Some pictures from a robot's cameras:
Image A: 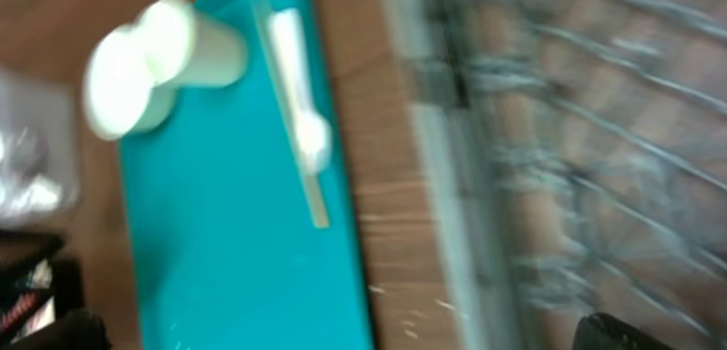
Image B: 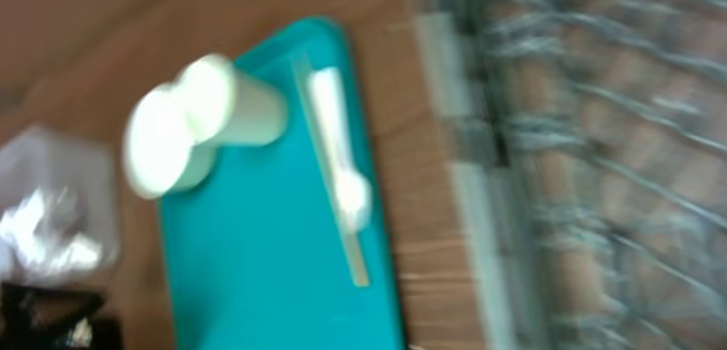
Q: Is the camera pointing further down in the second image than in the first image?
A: no
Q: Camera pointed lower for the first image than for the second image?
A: yes
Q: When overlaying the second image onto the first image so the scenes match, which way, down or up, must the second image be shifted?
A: up
